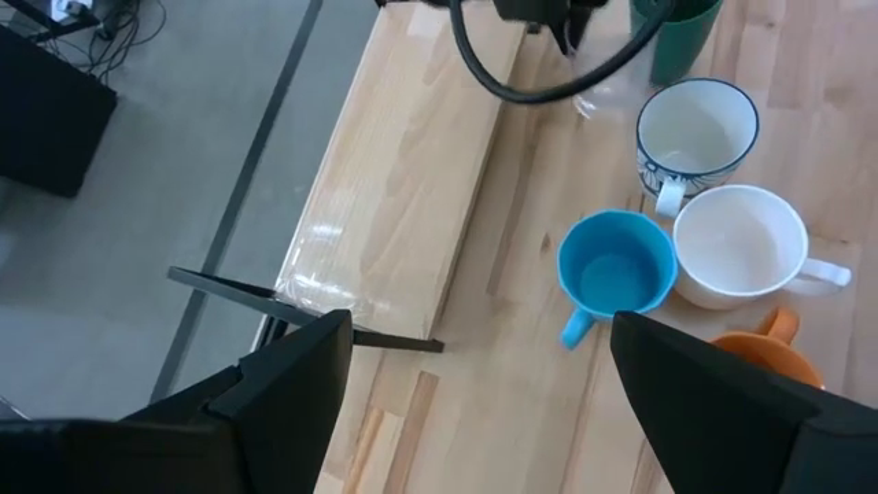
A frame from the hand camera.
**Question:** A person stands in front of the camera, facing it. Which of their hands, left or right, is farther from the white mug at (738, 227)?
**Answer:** Right.

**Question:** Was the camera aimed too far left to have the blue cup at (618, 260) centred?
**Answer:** Yes.

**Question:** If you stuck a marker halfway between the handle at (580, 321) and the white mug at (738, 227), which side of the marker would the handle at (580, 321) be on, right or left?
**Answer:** Left.

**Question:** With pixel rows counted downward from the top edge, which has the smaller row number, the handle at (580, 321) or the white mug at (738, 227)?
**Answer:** The white mug.

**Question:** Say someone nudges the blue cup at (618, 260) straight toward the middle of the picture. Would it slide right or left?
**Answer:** Left.

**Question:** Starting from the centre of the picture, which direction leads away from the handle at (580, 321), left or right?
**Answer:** Left.

